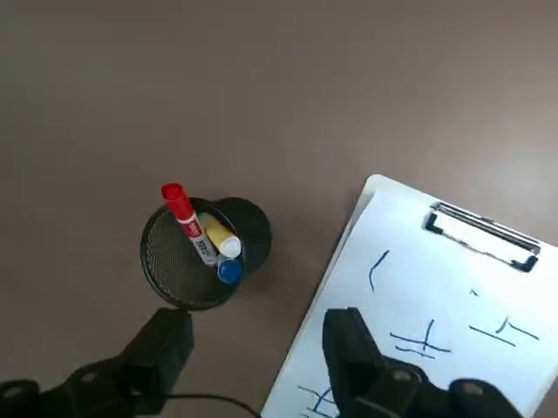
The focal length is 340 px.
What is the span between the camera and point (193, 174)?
0.363 meters

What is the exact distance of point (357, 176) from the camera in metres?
0.325

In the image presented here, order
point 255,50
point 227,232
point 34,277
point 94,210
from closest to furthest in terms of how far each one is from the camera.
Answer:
point 227,232 → point 255,50 → point 94,210 → point 34,277

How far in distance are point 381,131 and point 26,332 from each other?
494 mm

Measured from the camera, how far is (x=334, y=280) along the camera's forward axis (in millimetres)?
335

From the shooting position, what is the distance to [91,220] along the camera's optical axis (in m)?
0.396

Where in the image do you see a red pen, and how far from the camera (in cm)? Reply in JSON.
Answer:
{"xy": [188, 221], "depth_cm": 25.6}

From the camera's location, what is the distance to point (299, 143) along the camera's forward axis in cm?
33.5

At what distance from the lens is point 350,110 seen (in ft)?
1.054

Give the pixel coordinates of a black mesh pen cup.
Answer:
(181, 268)

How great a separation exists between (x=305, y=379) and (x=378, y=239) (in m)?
0.167

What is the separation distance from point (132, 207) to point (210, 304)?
18.3cm

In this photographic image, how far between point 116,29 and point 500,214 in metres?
0.436

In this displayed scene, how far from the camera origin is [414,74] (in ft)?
1.004

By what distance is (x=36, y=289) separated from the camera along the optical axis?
0.422 metres

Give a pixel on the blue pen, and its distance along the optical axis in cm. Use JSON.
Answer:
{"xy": [229, 272], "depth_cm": 22.2}

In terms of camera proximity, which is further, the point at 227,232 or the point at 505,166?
the point at 505,166

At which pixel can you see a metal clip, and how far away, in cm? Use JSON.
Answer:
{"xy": [480, 236], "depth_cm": 30.1}

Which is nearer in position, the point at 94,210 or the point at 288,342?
the point at 288,342

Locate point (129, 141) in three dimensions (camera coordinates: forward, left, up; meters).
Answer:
(0.377, 0.171, 0.080)

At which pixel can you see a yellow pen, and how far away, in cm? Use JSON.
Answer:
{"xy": [221, 240], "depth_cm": 23.5}

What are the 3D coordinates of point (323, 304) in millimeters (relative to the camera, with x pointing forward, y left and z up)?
(340, -43, -93)
